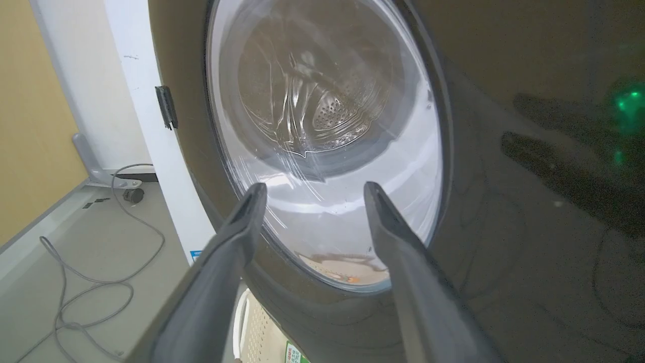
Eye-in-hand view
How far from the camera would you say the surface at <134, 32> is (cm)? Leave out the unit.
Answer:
32.6
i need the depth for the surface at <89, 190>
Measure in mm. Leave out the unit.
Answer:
930
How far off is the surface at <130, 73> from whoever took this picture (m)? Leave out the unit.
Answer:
0.351
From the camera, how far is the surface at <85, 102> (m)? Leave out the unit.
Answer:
0.830
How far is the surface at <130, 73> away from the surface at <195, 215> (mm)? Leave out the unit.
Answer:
271
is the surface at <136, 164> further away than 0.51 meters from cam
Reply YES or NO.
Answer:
YES
